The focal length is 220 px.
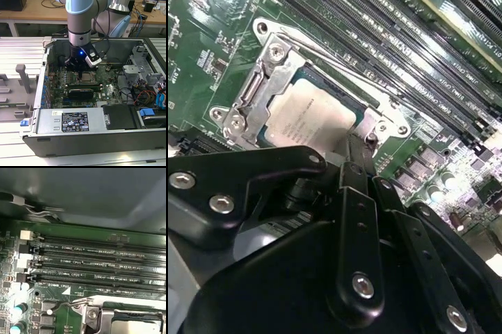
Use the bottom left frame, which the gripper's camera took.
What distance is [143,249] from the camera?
0.172m

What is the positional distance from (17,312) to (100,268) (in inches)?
2.87

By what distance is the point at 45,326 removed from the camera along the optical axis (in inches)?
6.60

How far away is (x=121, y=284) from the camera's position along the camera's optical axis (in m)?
0.171

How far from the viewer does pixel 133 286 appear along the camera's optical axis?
0.171 m

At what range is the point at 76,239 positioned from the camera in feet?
0.563

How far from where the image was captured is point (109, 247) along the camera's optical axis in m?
0.172

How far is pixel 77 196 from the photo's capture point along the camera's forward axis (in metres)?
0.115

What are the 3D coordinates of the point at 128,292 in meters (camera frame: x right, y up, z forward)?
(0.037, -0.034, 0.171)

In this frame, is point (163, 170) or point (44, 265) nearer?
point (163, 170)

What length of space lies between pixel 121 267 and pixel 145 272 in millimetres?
20

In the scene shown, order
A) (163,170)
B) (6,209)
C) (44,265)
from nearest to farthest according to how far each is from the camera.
(163,170), (6,209), (44,265)

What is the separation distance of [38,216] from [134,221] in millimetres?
69

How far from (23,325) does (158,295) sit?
0.365 ft

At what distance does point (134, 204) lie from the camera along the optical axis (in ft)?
0.376

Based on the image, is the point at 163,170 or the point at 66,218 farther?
the point at 66,218

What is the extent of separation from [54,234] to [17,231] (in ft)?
0.097

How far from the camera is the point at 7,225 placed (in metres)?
0.173

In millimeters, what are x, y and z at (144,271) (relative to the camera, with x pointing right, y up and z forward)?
(50, -17, 171)

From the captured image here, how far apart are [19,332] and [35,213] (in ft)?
0.294

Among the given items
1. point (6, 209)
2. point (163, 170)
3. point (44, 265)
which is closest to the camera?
point (163, 170)

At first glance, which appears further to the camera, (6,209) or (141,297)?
(141,297)

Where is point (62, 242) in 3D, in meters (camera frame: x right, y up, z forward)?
(-0.016, 0.006, 0.171)
